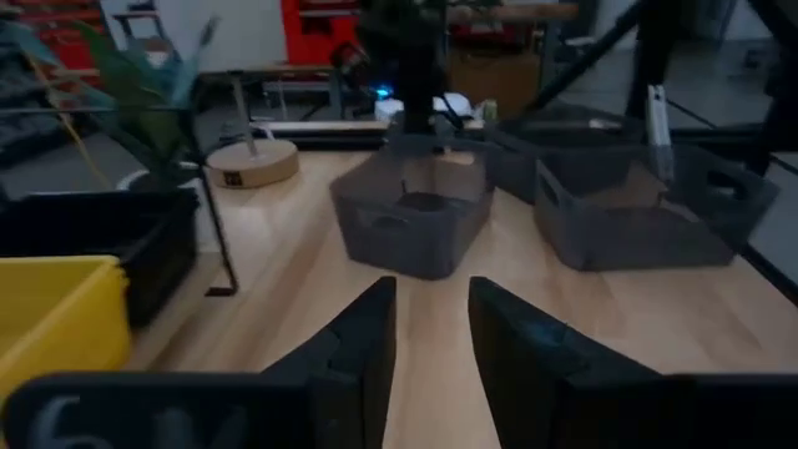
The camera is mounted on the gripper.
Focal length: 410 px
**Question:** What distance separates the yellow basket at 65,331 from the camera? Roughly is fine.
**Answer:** 0.21m.

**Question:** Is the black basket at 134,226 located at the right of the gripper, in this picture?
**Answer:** No.

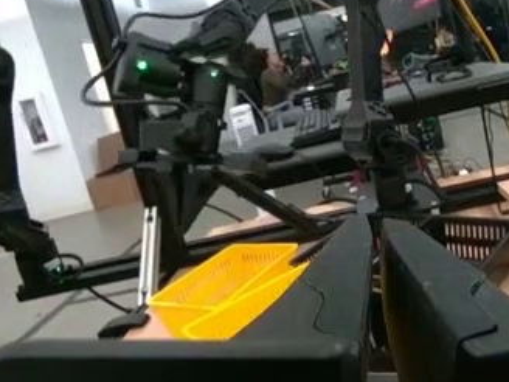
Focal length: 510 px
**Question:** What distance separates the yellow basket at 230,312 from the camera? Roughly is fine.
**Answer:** 0.51m.

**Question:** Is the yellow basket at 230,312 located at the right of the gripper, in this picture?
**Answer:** No.

